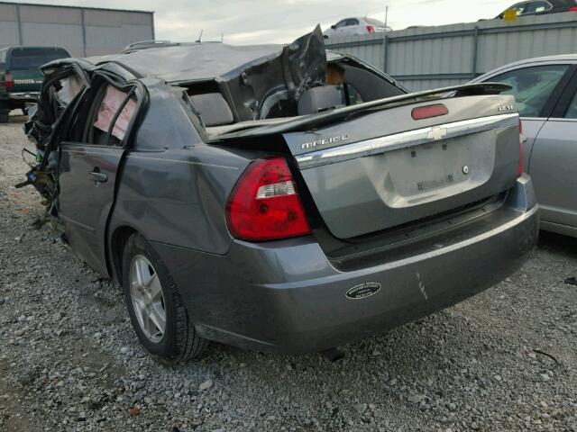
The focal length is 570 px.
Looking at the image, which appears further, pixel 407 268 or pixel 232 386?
pixel 232 386

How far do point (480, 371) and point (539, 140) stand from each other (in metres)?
2.26

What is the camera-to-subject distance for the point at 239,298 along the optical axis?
2326 millimetres

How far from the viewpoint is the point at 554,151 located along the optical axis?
14.1 ft

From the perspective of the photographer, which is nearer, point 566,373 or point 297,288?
point 297,288

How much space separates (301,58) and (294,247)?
2120mm

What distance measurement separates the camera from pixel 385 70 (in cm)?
1428

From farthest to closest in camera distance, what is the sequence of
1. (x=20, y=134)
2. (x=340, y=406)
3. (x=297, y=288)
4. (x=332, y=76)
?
(x=20, y=134) → (x=332, y=76) → (x=340, y=406) → (x=297, y=288)

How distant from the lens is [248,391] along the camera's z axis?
2789 millimetres

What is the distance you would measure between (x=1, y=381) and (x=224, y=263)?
1518mm

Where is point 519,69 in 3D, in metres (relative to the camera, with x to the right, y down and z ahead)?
(1.98, -1.25, 4.85)

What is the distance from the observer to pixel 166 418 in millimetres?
2596

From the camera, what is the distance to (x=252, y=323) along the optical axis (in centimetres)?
232

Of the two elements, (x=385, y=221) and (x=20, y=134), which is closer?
(x=385, y=221)

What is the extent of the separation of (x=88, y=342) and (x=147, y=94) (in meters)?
1.49

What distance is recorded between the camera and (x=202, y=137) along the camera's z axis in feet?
8.62

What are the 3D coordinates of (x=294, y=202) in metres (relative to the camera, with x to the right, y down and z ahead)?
(0.02, -0.06, 2.29)

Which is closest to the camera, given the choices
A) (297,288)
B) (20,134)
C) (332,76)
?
(297,288)

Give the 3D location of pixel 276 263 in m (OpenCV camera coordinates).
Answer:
(-0.05, 0.18, 2.20)

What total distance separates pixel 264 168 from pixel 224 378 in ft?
4.03

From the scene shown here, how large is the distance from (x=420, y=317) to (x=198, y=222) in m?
1.07

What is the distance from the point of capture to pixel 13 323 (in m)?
3.59

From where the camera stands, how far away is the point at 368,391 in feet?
8.98
